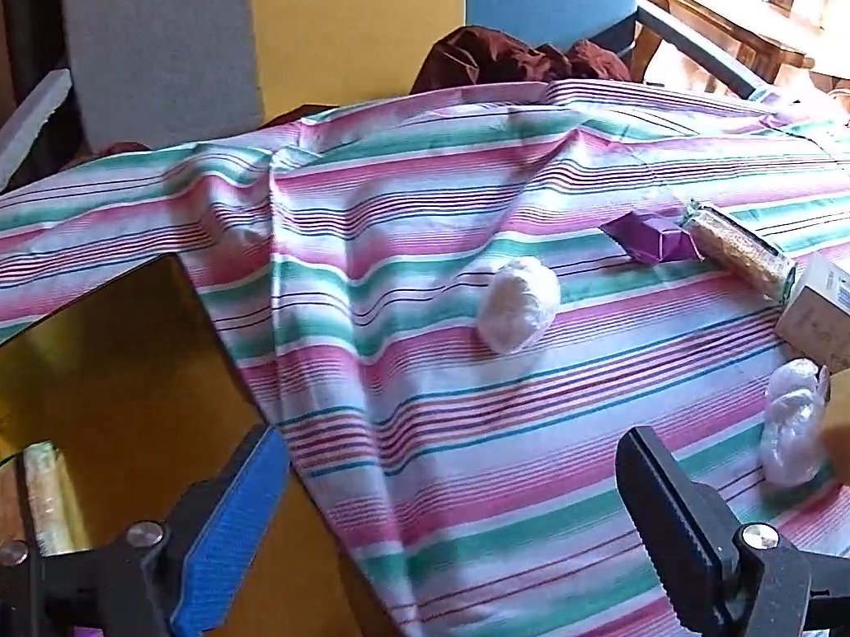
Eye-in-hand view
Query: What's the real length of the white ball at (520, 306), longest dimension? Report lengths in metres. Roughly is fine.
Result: ~0.06 m.
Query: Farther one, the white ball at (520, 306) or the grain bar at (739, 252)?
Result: The grain bar.
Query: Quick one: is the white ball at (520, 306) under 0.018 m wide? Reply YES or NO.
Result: NO.
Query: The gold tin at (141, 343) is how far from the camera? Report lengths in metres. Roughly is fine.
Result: ~0.28 m.
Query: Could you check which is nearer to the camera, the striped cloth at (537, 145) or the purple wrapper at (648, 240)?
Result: The purple wrapper.
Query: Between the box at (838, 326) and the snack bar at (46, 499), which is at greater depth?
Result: The box.
